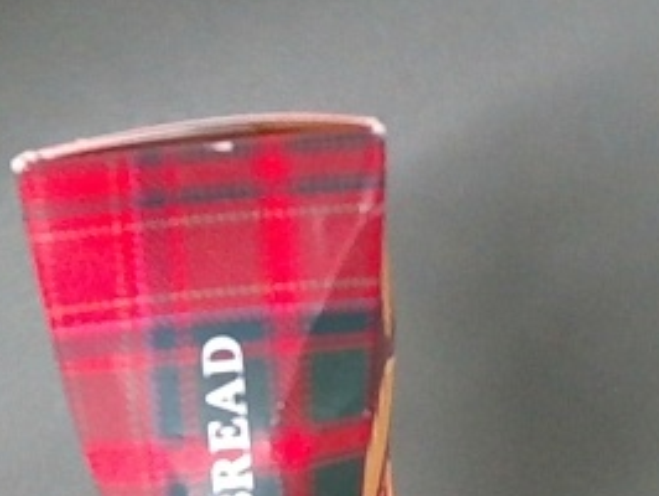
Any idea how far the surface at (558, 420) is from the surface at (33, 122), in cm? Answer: About 24.1 centimetres, straight-line.
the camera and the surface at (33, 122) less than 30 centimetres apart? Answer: no
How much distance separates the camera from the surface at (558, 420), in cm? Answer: The camera is 39.2 centimetres from the surface at (558, 420).
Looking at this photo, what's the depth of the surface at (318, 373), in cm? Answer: Approximately 10.5 centimetres.
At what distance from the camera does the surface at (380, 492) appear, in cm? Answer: The surface at (380, 492) sits about 13.7 centimetres away.
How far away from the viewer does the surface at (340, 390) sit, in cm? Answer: Somewhere near 10.6 centimetres.
